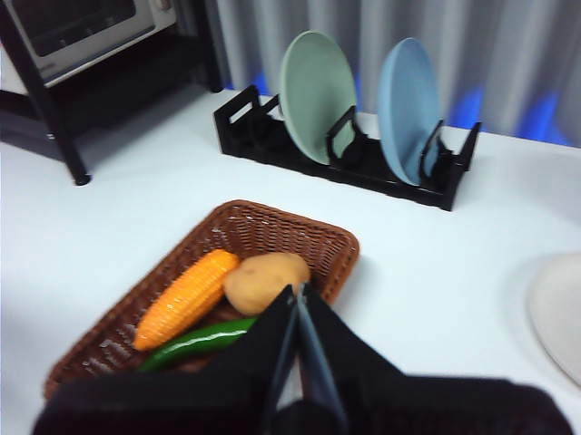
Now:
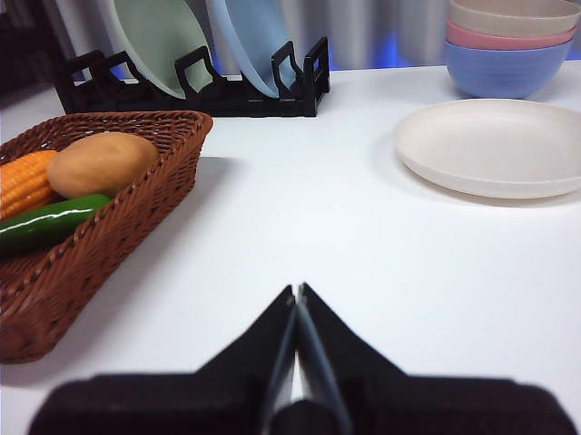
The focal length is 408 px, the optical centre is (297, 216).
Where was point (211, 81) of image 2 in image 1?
[352, 139]
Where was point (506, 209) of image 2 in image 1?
out of view
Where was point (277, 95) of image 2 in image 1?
[417, 184]
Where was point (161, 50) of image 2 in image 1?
[313, 112]
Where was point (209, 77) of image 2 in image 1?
[351, 135]
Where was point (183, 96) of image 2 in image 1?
[326, 163]
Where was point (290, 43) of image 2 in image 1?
[440, 123]
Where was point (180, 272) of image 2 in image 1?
hidden
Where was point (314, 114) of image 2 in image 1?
[450, 208]
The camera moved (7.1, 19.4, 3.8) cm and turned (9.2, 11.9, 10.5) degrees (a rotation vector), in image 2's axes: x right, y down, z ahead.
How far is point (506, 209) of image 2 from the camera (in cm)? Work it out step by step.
Same point in image 1: out of view, so can't triangulate
Depth ≈ 33.6 cm
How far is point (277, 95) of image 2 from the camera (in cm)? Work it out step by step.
Same point in image 1: (417, 184)
Lens distortion: small
Without the rotation = (417, 184) rotated by (-9.2, -11.9, -10.5) degrees = (328, 237)
Shift in y = 237 − 95 = 142 px
Pixels from centre = 237 − 216 = 21 px
Depth = (focal length × move down − pixels from centre × move ahead) / shift = (408 × 19.4 − 21 × 3.8) / 142 = (7915.2 − 79.8) / 142 = 7835.4 / 142 = 55.2 cm
